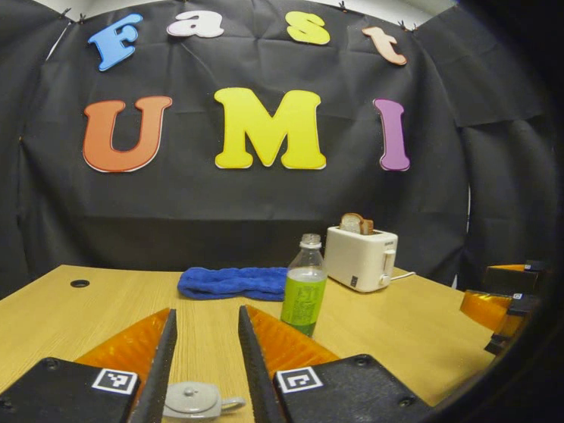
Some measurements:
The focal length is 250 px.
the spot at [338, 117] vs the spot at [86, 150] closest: spot at [86, 150]
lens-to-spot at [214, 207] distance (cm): 64.3
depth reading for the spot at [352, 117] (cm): 73.7
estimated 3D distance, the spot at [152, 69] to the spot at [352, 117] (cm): 70.9
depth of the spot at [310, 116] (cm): 71.1
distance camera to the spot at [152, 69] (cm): 62.2
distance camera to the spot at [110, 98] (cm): 58.0
